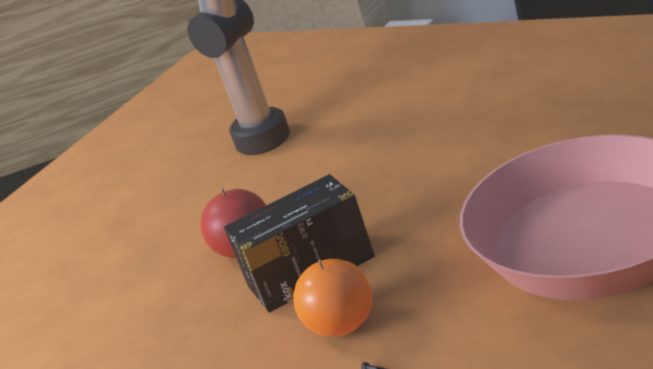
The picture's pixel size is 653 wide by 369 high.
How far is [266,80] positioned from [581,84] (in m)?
0.514

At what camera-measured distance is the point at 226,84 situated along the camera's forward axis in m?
1.323

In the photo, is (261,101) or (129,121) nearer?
(261,101)

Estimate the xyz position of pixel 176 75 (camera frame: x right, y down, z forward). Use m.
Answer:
(-0.253, -0.184, 1.694)

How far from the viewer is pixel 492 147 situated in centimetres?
118.6

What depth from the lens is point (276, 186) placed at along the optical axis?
4.134 feet

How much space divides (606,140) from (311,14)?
1.940 metres

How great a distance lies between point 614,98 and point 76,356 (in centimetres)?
68.8

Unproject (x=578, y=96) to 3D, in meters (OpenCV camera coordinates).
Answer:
(0.309, -0.108, 1.232)

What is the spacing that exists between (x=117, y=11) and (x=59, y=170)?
6.473 feet

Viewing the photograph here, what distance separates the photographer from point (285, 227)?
3.303 ft

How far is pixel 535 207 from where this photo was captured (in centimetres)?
104.9

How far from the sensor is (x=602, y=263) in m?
0.939

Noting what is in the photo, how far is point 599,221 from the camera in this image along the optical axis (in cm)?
99.7

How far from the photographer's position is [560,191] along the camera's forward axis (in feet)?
3.477

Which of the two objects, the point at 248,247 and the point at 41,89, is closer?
the point at 248,247

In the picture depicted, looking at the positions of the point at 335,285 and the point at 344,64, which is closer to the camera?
the point at 335,285
